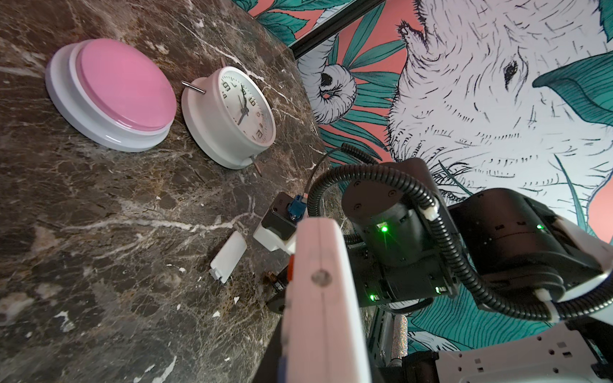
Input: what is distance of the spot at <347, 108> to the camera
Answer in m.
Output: Depth: 0.72 m.
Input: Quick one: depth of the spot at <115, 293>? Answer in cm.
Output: The camera is 18 cm from the spot at <115, 293>.
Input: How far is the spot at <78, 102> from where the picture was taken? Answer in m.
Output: Approximately 0.18 m.
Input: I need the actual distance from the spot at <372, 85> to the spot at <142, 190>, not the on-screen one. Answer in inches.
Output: It's about 25 in.
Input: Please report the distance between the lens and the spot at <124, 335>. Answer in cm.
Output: 18 cm.
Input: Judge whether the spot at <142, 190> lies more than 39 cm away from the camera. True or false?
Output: false
